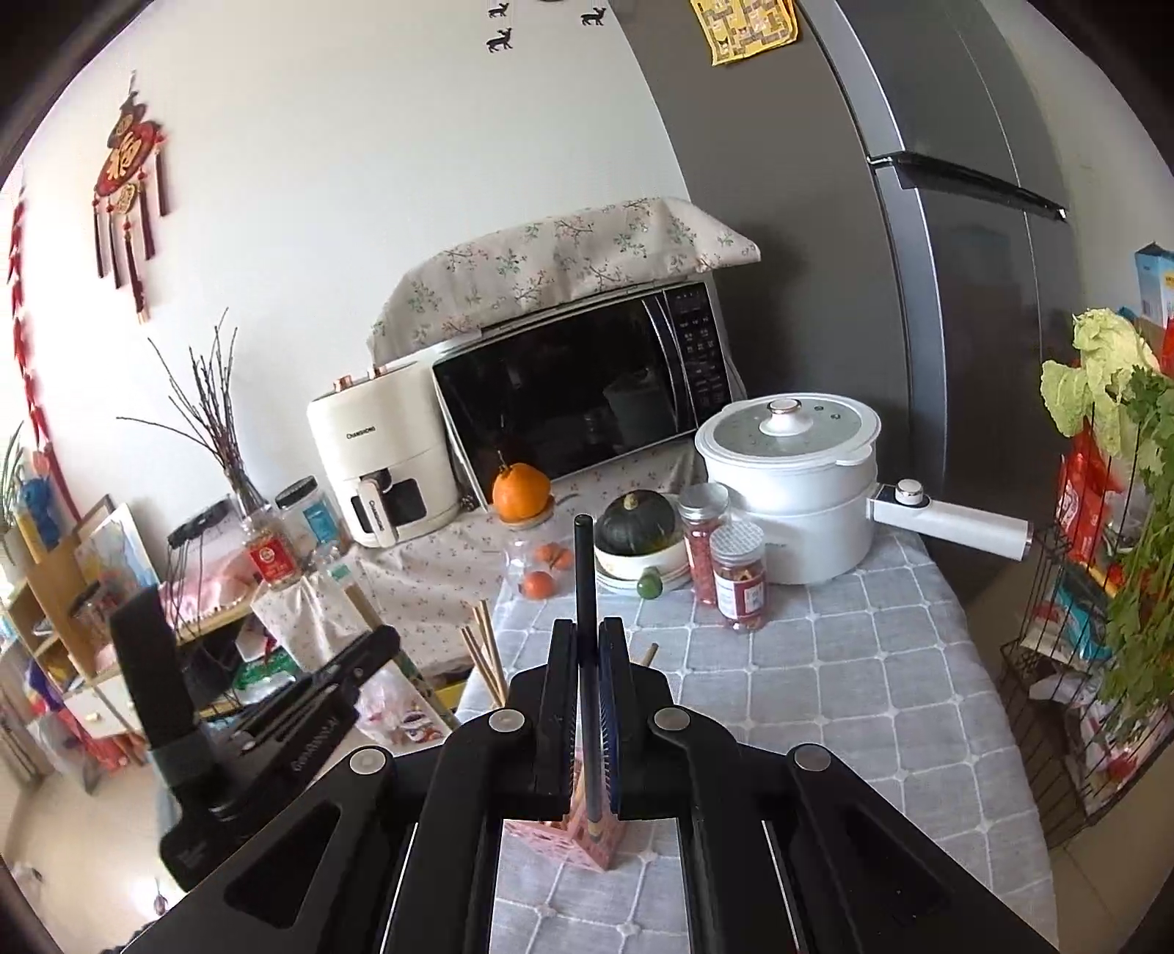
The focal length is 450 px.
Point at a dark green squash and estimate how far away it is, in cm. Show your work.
Position in the image: (637, 525)
Edges: (635, 490), (635, 555)
Size in the image = 555 - 490 = 65 px
True size ≈ 8.8 cm
Distance = focal length · true size / size in the image = 450 · 8.8 / 65 = 60.9 cm
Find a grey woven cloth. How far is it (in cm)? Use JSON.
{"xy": [866, 664], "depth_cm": 38.8}
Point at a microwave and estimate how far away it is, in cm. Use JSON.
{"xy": [580, 385], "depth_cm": 67.3}
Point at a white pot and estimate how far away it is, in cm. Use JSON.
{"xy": [797, 459], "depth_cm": 43.0}
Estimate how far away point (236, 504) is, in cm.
85.4
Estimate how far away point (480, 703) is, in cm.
50.6
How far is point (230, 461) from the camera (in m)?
0.773
